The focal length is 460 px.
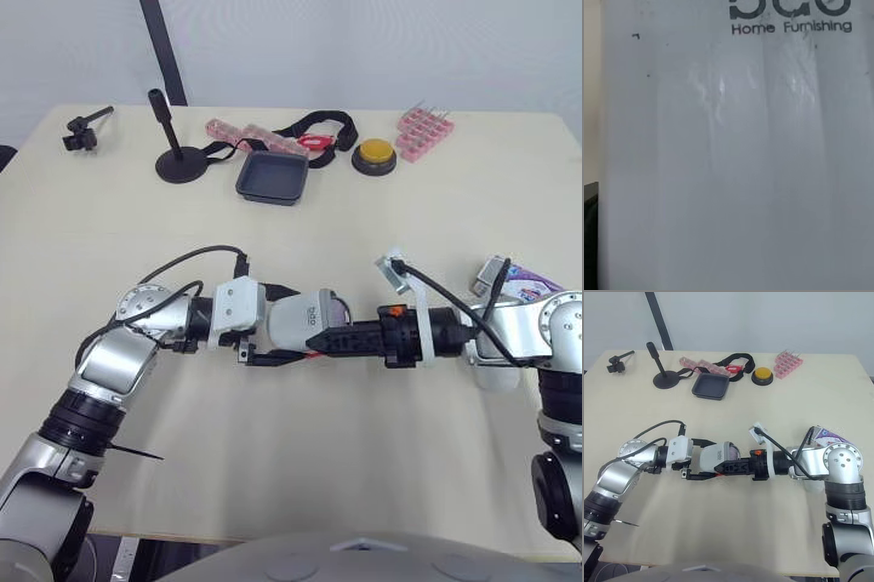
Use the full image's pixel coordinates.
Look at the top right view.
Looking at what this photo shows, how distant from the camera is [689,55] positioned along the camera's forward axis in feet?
0.236

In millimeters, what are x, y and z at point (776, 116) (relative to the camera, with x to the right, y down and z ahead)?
(7, -4, 69)

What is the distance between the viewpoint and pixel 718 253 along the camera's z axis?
6.4 cm

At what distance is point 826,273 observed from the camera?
2.44 inches

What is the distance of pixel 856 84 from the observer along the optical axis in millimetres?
69

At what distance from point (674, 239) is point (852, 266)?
0.025m

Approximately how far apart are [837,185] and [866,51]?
2.2cm

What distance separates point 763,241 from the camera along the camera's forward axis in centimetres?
6.4

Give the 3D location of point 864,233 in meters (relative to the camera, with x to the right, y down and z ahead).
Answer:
(0.019, 0.012, 0.063)

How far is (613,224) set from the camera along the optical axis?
2.66 inches

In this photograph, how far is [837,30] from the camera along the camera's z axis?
0.235 feet

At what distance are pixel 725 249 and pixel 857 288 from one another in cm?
1.9

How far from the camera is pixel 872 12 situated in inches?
2.86

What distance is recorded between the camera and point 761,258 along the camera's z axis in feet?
0.208

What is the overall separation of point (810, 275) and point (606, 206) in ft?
0.104

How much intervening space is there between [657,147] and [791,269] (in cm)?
2.6

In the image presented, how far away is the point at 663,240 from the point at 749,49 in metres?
0.032

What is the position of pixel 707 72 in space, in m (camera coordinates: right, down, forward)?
(-0.003, -0.011, 0.071)
